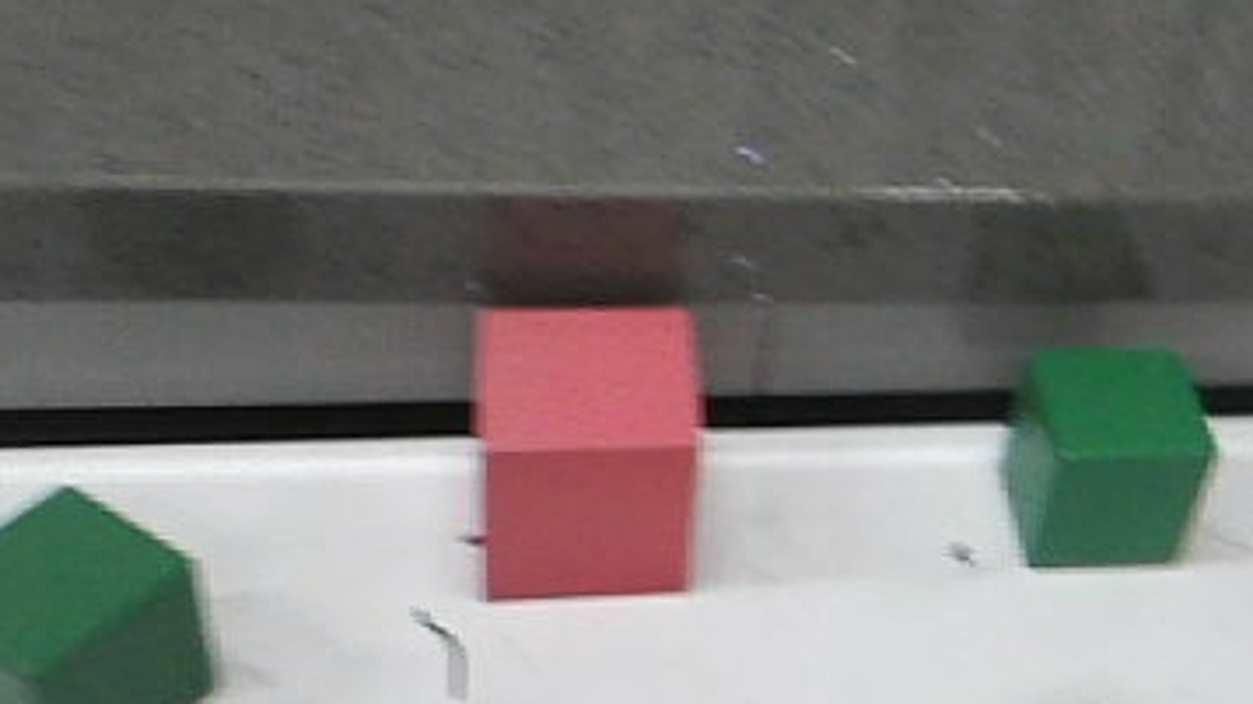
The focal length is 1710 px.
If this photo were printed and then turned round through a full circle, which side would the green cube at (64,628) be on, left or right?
left
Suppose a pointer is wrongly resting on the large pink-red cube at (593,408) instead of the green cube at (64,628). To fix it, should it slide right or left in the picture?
left
